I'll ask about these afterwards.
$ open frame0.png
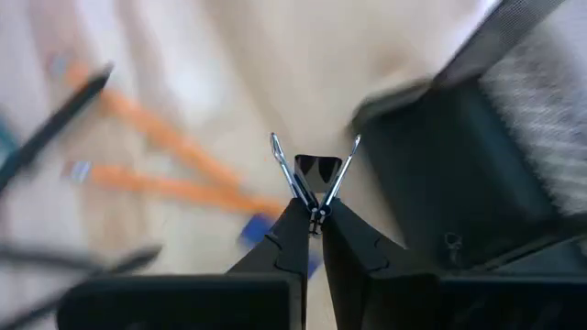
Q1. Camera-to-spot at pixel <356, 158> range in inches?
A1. The depth is 8.2 inches.

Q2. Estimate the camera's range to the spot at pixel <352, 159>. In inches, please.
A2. Roughly 8.2 inches.

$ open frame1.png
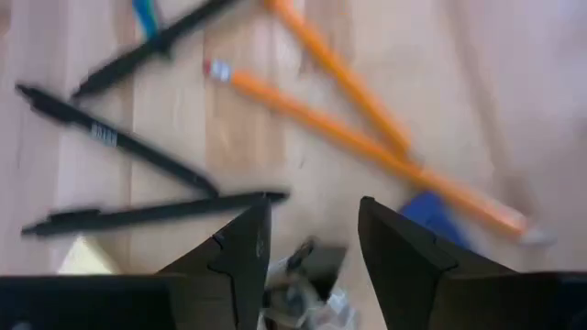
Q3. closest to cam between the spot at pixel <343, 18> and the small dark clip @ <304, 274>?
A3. The small dark clip @ <304, 274>, it seems.

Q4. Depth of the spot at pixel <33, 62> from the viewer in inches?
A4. About 7.7 inches.

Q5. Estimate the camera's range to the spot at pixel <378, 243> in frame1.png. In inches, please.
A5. I'd say 3.4 inches.

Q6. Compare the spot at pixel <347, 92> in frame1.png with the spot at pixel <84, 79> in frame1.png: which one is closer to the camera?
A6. That would be the spot at pixel <347, 92> in frame1.png.

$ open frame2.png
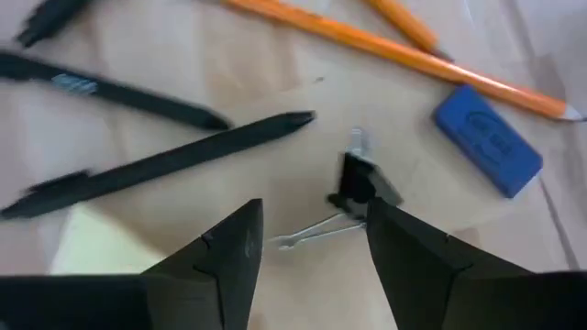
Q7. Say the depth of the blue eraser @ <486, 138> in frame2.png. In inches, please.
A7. About 5.1 inches.

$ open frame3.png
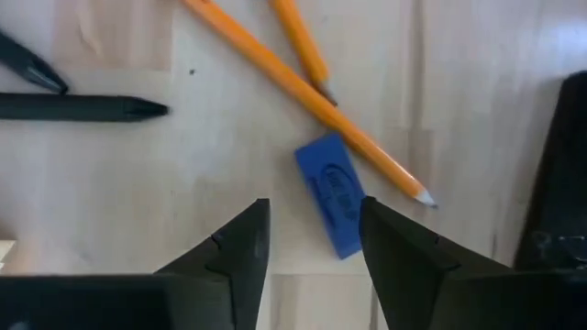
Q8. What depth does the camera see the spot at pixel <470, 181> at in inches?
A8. 5.5 inches from the camera.

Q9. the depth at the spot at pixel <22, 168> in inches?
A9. 4.7 inches, roughly.

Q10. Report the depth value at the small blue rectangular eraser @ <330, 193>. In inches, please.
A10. Its depth is about 4.7 inches.

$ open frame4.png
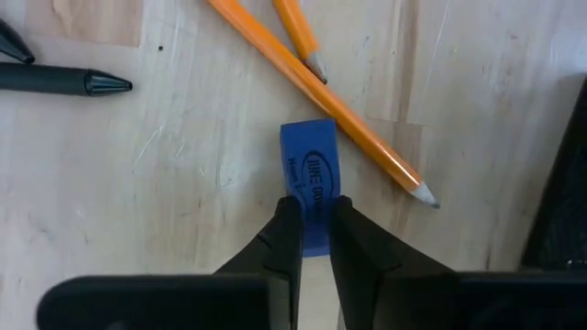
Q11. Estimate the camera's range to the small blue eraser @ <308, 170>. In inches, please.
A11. The small blue eraser @ <308, 170> sits about 4.2 inches away.

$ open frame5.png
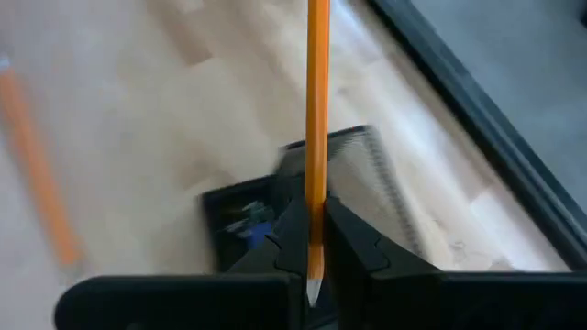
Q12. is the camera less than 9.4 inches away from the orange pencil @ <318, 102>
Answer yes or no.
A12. yes

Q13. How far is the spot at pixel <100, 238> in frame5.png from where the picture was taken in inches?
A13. Its depth is about 8.7 inches.

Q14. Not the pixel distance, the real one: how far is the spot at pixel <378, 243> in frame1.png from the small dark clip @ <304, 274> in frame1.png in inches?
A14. About 2.6 inches, straight-line.

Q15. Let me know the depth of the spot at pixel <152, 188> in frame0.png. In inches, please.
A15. 8.1 inches.

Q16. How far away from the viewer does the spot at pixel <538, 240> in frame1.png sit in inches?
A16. Maybe 5.5 inches.

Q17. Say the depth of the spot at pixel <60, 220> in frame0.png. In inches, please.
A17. Close to 8.0 inches.

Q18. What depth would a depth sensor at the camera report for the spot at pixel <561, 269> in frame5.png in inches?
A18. It's 11.7 inches away.

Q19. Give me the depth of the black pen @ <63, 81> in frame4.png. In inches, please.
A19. It's about 4.1 inches away.

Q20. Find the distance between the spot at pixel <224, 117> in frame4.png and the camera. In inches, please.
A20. Approximately 4.7 inches.

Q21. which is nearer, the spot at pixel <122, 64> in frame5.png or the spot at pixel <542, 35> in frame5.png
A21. The spot at pixel <122, 64> in frame5.png, I think.

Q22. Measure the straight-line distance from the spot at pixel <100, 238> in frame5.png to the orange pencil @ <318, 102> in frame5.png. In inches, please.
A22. About 8.2 inches.

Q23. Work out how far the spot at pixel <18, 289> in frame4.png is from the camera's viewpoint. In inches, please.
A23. It's roughly 4.9 inches from the lens.

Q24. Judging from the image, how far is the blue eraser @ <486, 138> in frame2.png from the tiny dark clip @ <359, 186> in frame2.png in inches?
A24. They're about 2.4 inches apart.

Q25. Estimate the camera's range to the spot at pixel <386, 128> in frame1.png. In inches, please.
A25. That's 6.0 inches.

